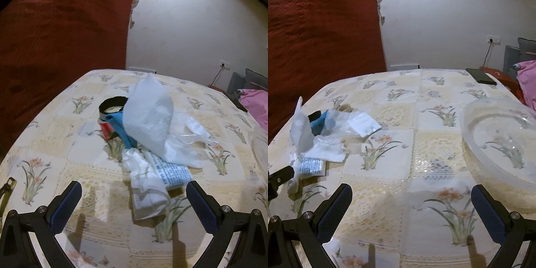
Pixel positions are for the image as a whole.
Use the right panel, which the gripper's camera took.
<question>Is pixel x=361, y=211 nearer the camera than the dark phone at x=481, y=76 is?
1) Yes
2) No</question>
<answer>1) Yes</answer>
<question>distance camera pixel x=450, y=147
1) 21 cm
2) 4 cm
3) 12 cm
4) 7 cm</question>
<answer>1) 21 cm</answer>
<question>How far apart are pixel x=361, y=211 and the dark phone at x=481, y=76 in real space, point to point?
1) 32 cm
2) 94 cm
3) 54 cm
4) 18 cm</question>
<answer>3) 54 cm</answer>
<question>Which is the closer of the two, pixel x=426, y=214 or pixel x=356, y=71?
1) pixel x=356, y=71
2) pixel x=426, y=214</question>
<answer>2) pixel x=426, y=214</answer>
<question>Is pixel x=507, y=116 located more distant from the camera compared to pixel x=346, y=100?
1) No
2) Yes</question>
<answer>1) No</answer>
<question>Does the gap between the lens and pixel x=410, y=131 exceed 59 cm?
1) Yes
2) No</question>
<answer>2) No</answer>
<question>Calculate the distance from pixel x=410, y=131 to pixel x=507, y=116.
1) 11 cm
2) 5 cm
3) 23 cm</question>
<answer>3) 23 cm</answer>
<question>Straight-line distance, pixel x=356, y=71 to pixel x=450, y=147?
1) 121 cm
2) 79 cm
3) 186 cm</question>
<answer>1) 121 cm</answer>
